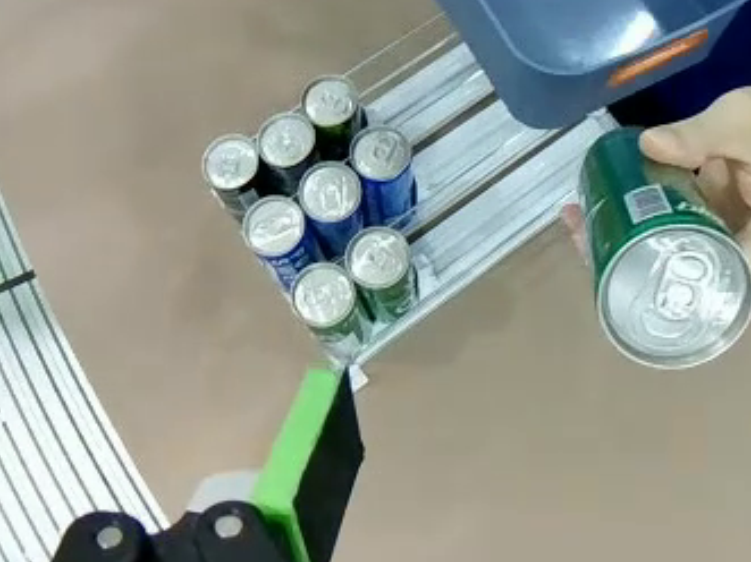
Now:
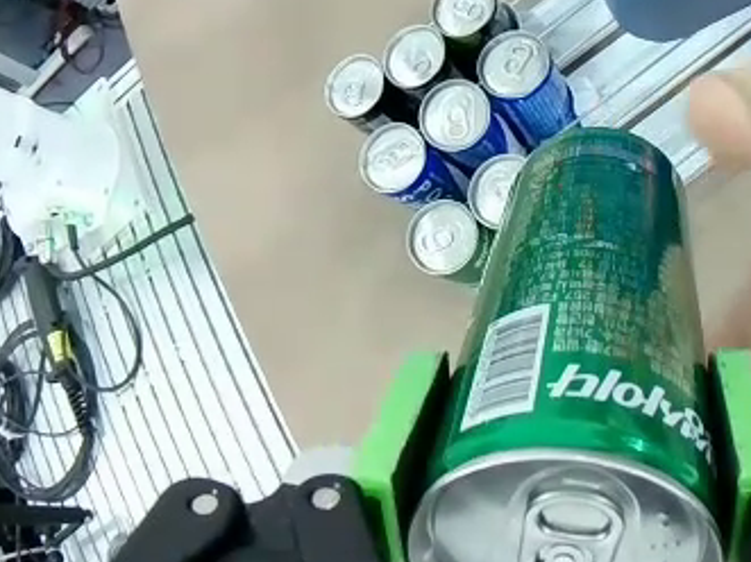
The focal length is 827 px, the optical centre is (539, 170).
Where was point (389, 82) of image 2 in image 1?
[262, 161]
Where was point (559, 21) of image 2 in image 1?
[396, 120]
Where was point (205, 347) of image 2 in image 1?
[27, 409]
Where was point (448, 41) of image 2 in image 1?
[316, 129]
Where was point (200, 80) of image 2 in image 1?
[34, 145]
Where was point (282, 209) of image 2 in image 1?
[120, 277]
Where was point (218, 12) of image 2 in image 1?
[55, 81]
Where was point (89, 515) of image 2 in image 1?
out of view
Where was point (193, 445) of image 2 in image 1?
[20, 506]
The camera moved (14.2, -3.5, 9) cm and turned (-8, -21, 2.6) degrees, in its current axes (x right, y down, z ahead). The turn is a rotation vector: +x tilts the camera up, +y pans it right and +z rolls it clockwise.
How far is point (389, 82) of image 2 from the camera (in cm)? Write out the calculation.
In image 1: (262, 161)
Lens distortion: too large to triangulate
Depth ≈ 67.0 cm
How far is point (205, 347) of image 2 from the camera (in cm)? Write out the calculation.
In image 1: (27, 409)
Lens distortion: too large to triangulate
Depth ≈ 87.8 cm
